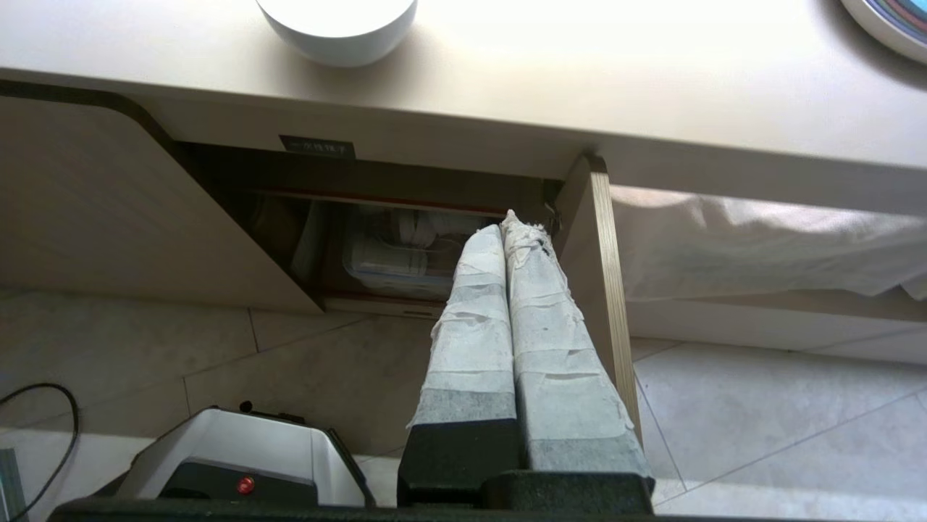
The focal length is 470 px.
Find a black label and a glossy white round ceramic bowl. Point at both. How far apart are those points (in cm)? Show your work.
Black label: at (320, 147), depth ≈ 45.4 cm
Glossy white round ceramic bowl: at (345, 33), depth ≈ 30.1 cm
Offset in the image plane ≈ 7.2 cm
Depth offset = 45.4 − 30.1 = 15.3 cm
Straight-line distance = √(offset in the image plane² + depth offset²) = √(7.2² + 15.3²) = 16.9 cm
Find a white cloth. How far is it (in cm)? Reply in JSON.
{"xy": [706, 245], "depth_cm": 76.1}
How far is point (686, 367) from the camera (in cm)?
128.4
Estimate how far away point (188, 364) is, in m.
1.202
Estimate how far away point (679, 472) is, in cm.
122.5
